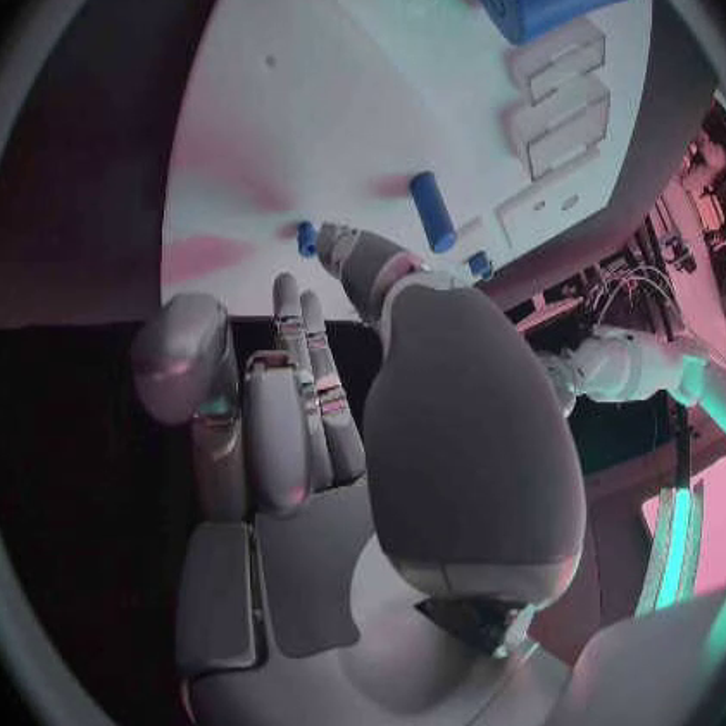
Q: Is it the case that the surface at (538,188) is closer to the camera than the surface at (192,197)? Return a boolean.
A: False
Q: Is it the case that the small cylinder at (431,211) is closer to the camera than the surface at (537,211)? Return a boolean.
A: True
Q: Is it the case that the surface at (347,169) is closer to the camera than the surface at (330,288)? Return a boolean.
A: True
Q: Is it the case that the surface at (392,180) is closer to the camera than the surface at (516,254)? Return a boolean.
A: True
